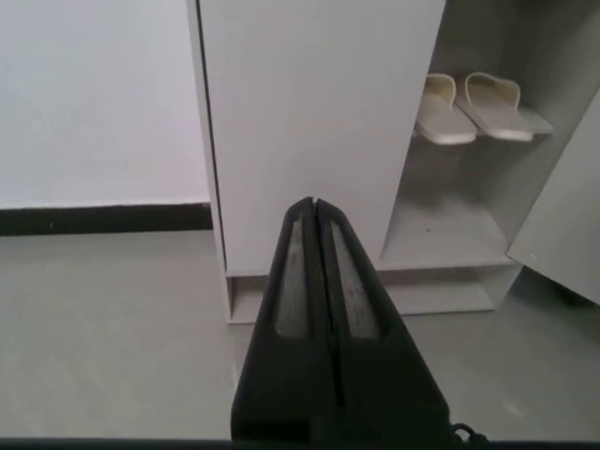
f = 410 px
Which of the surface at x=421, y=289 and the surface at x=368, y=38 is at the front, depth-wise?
the surface at x=368, y=38

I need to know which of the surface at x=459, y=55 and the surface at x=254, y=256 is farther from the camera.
the surface at x=459, y=55

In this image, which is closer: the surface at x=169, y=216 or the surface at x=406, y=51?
the surface at x=406, y=51

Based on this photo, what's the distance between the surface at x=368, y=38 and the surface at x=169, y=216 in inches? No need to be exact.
about 22 inches

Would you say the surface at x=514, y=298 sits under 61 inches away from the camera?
yep

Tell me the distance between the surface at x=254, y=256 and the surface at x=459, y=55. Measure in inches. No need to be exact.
about 19 inches

